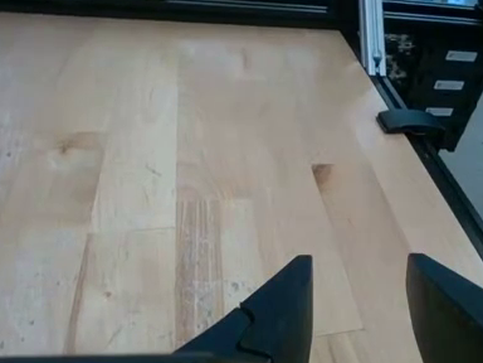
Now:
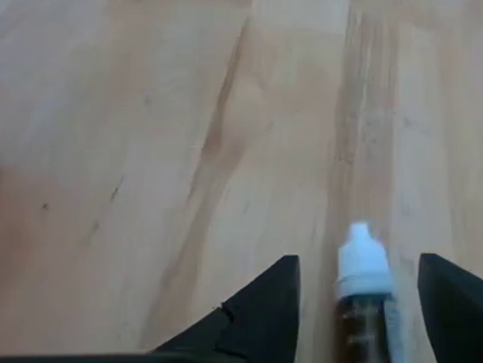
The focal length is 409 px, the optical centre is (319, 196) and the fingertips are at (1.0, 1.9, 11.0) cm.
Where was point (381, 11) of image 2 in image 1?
[204, 194]
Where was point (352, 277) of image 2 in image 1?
out of view
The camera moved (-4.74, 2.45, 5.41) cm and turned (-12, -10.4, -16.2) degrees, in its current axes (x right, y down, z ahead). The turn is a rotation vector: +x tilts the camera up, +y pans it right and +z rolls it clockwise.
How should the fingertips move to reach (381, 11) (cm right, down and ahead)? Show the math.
Match in image 1: (204, 194)
Lens distortion: small
Without the rotation = (204, 194) rotated by (12, 10.4, 16.2) degrees = (295, 87)
Parallax in x = 295 - 381 = -86 px
Pixels from centre = 295 - 319 = -24 px
Depth = (focal length · move right - pixels from centre · move ahead) / parallax = (409 · (-4.74) - (-24) · 5.41) / (-86) = (-1938.66 - (-129.84)) / (-86) = -1808.82 / (-86) = 21.0 cm
Right of the camera = (x - centre x) · depth / focal length = (381 - 319) · 21.0 / 409 = 3.2 cm
Down from the camera = (y - centre y) · depth / focal length = (11 - 196) · 21.0 / 409 = -9.5 cm
From the fingertips = (right, down, depth) - fingertips = (3.2, -9.5, 21.0) - (1.0, 1.9, 11.0) = (2.2, -11.4, 10.0) cm
Between the fingers? no
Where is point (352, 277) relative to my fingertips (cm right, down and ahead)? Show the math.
Match in image 1: out of view, so can't triangulate
Estimated depth ≈ 11.5 cm
Right of the camera = (x - centre x) · depth / focal length = (352 - 319) · 11.5 / 409 = 0.9 cm
Down from the camera = (y - centre y) · depth / focal length = (277 - 196) · 11.5 / 409 = 2.3 cm
From the fingertips = (right, down, depth) - fingertips = (0.9, 2.3, 11.5) - (1.0, 1.9, 11.0) = (-0.1, 0.4, 0.5) cm
Between the fingers? yes
